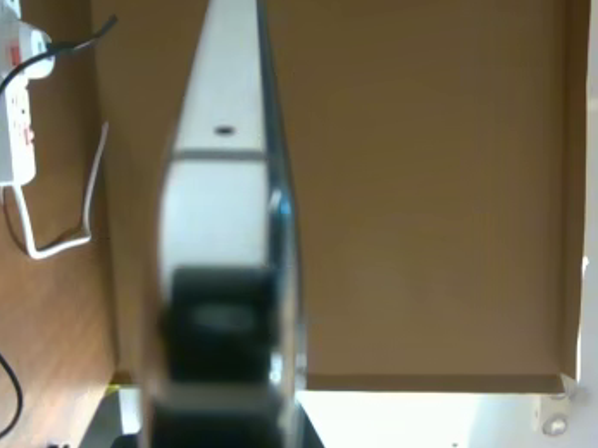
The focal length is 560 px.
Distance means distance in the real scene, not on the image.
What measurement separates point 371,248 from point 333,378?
0.798 feet

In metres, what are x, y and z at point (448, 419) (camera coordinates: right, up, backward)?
(0.709, -0.934, -2.812)

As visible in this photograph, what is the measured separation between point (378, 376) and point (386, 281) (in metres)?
0.17

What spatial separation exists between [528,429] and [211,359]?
10.403ft

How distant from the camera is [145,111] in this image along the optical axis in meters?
0.90

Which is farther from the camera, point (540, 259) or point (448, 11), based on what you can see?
point (540, 259)

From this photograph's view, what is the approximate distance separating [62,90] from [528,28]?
698 millimetres

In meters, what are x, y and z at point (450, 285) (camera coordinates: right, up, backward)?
(0.251, -0.101, -0.974)

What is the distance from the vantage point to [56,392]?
2.202 feet

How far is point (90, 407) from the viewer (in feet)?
2.64

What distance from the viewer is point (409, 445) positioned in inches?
111.56

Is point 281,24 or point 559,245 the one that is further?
point 559,245

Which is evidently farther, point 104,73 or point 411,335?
point 411,335

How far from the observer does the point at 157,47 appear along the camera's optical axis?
2.895 ft

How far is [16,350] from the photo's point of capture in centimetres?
55.9

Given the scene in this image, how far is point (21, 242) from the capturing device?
1.895 feet

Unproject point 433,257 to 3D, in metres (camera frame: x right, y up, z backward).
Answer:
(0.220, -0.055, -0.962)

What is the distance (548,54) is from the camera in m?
0.89

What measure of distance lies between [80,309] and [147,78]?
38.6 cm

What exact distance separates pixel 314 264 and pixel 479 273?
0.899 feet

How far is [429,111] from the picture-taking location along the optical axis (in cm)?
90.6
